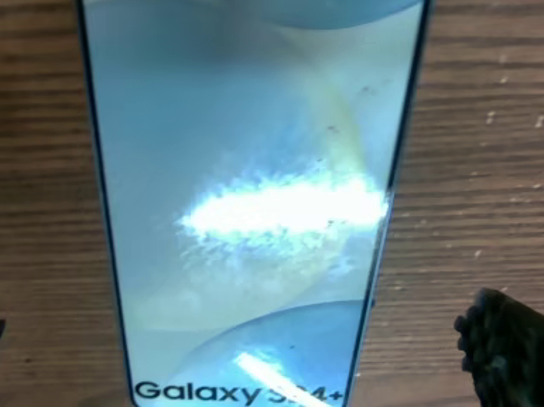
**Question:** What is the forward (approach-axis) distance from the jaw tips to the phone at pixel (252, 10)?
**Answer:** Something like 30 millimeters.

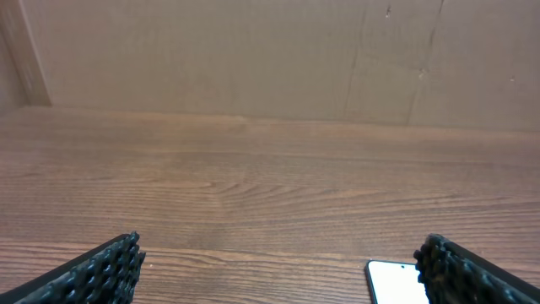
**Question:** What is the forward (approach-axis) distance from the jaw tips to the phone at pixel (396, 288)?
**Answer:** Something like 112 millimeters.

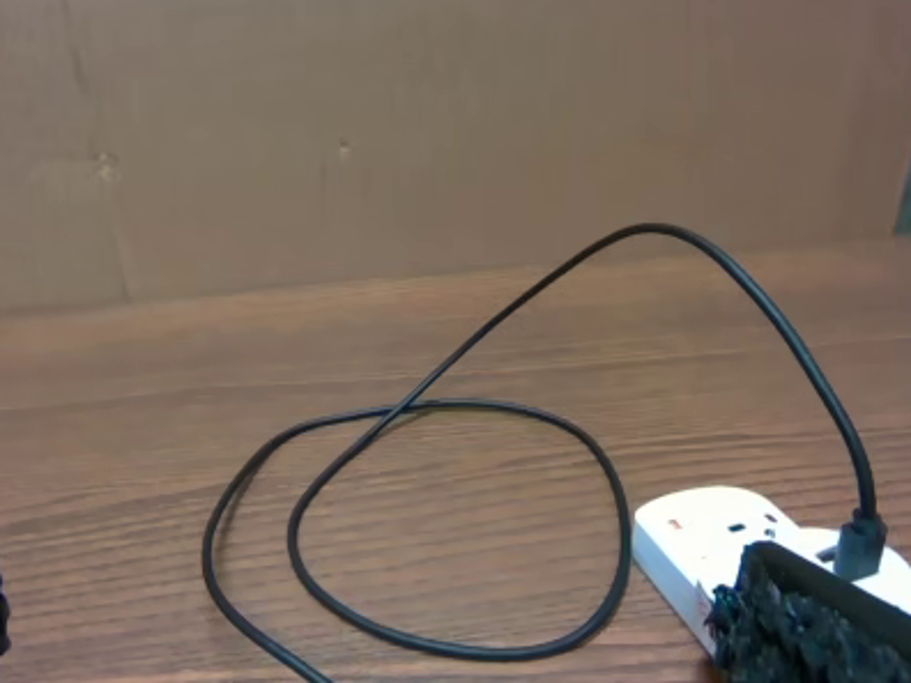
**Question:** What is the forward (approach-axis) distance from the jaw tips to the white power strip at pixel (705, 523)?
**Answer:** Something like 180 millimeters.

